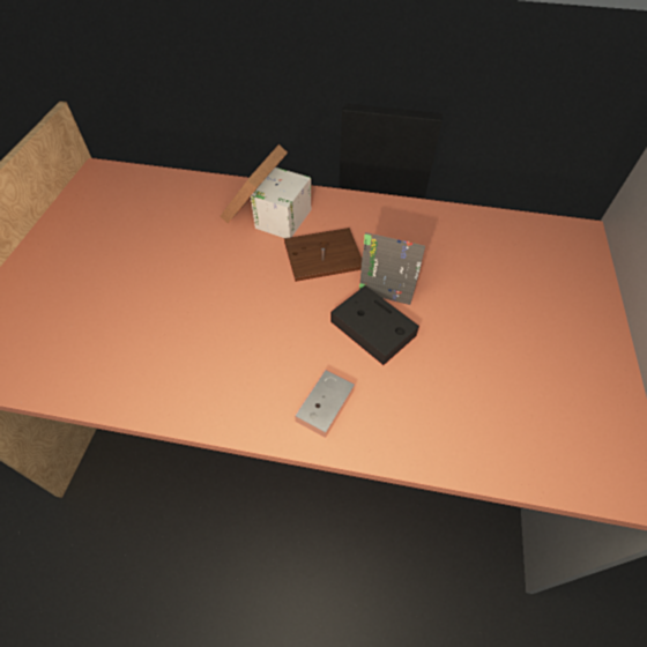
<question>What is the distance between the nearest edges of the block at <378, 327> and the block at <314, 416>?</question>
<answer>92 millimetres</answer>
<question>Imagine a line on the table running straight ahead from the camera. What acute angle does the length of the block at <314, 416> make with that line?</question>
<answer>29 degrees</answer>
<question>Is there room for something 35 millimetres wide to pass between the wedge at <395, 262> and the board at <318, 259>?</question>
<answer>no</answer>
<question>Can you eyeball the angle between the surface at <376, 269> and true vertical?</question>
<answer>0 degrees</answer>
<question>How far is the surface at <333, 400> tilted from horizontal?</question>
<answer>0 degrees</answer>
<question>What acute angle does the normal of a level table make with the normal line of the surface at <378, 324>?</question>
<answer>0 degrees</answer>
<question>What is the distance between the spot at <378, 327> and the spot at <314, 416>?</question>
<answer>252 millimetres</answer>
